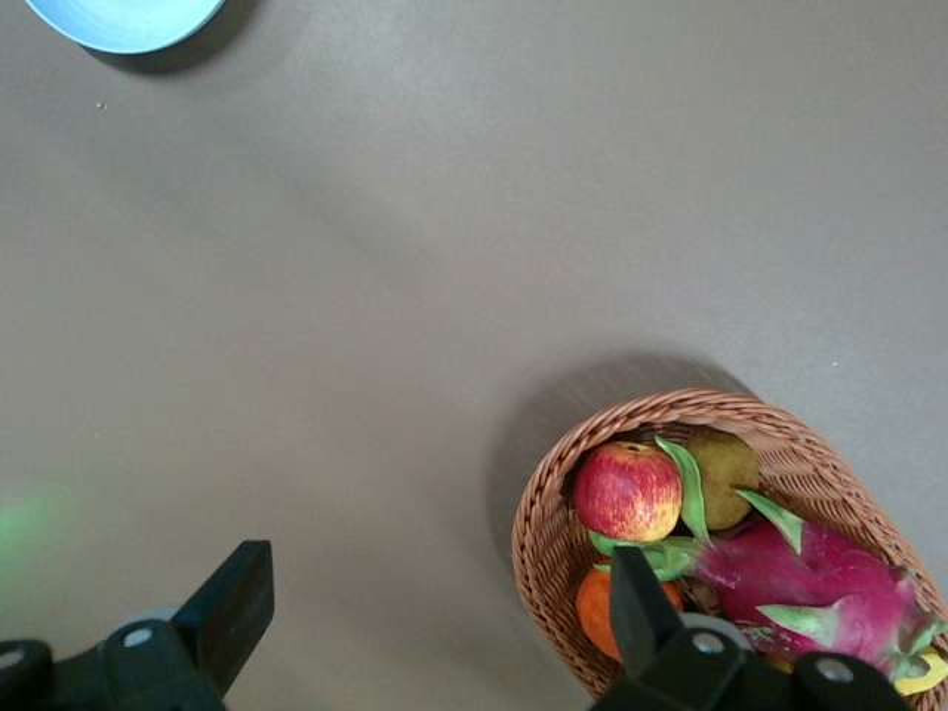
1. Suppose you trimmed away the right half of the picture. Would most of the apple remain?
no
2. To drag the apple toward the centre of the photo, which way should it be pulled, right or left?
left
